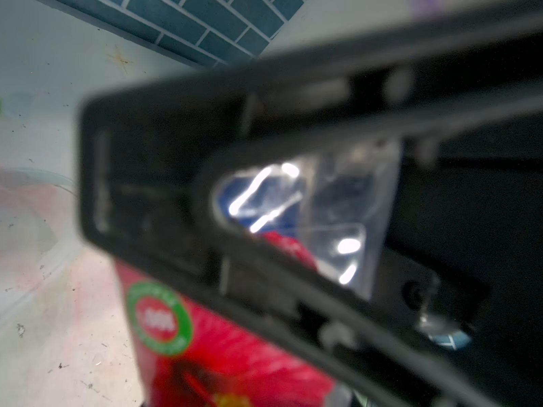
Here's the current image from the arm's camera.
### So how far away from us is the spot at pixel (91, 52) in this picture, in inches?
9.9 in

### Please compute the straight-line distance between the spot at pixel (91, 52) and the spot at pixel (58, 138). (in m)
0.118 m

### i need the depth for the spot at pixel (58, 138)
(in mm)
195 mm

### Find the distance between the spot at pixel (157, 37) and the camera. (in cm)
35.6 cm

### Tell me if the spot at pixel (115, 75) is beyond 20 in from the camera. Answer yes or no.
No

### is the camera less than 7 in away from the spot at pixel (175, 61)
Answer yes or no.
No

